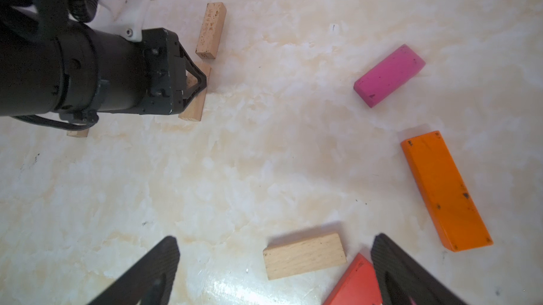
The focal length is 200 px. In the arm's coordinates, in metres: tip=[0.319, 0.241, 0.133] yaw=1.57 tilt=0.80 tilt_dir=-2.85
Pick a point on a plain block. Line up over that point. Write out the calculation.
Plain block: at (305, 255)
Going straight down, the gripper lands at: (305, 221)
Offset right in the picture ≈ 0.000 m
Offset up in the picture ≈ -0.027 m
Picture right, in the arm's axes = (cos(yaw), sin(yaw)) = (cos(1.57), sin(1.57)) = (0.001, 1.000)
Picture up, in the arm's axes = (-sin(yaw), cos(yaw)) = (-1.000, 0.001)
Move = offset right × picture right + offset up × picture up = 0.000 × (0.001, 1.000) + (-0.027) × (-1.000, 0.001) = (0.027, 0.000) m
Goal = tip + move = (0.319, 0.241) + (0.027, 0.000) = (0.346, 0.241) m
Distance to move = √(0.027² + 0.000²) = 0.027 m
Lined up before moving (within 0.02 m)? 0.027 ≥ 0.02, so no
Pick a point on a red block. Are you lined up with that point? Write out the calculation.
Red block: at (354, 284)
Going straight down, the gripper lands at: (305, 221)
Offset right in the picture ≈ 0.041 m
Offset up in the picture ≈ -0.045 m
Picture right, in the arm's axes = (cos(yaw), sin(yaw)) = (cos(1.57), sin(1.57)) = (0.001, 1.000)
Picture up, in the arm's axes = (-sin(yaw), cos(yaw)) = (-1.000, 0.001)
Move = offset right × picture right + offset up × picture up = 0.041 × (0.001, 1.000) + (-0.045) × (-1.000, 0.001) = (0.045, 0.041) m
Goal = tip + move = (0.319, 0.241) + (0.045, 0.041) = (0.364, 0.282) m
Distance to move = √(0.045² + 0.041²) = 0.061 m
Lined up (within 0.02 m)? 0.061 ≥ 0.02, so no
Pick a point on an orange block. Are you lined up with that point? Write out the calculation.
Orange block: at (445, 189)
Going straight down, the gripper lands at: (305, 221)
Offset right in the picture ≈ 0.120 m
Offset up in the picture ≈ 0.028 m
Picture right, in the arm's axes = (cos(yaw), sin(yaw)) = (cos(1.57), sin(1.57)) = (0.001, 1.000)
Picture up, in the arm's axes = (-sin(yaw), cos(yaw)) = (-1.000, 0.001)
Move = offset right × picture right + offset up × picture up = 0.120 × (0.001, 1.000) + 0.028 × (-1.000, 0.001) = (-0.028, 0.120) m
Goal = tip + move = (0.319, 0.241) + (-0.028, 0.120) = (0.291, 0.361) m
Distance to move = √((-0.028)² + 0.120²) = 0.123 m
Lined up (within 0.02 m)? 0.123 ≥ 0.02, so no
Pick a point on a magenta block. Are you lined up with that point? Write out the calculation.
Magenta block: at (390, 75)
Going straight down, the gripper lands at: (305, 221)
Offset right in the picture ≈ 0.092 m
Offset up in the picture ≈ 0.130 m
Picture right, in the arm's axes = (cos(yaw), sin(yaw)) = (cos(1.57), sin(1.57)) = (0.001, 1.000)
Picture up, in the arm's axes = (-sin(yaw), cos(yaw)) = (-1.000, 0.001)
Move = offset right × picture right + offset up × picture up = 0.092 × (0.001, 1.000) + 0.130 × (-1.000, 0.001) = (-0.130, 0.092) m
Goal = tip + move = (0.319, 0.241) + (-0.130, 0.092) = (0.189, 0.333) m
Distance to move = √((-0.130)² + 0.092²) = 0.159 m
Lined up (within 0.02 m)? 0.159 ≥ 0.02, so no
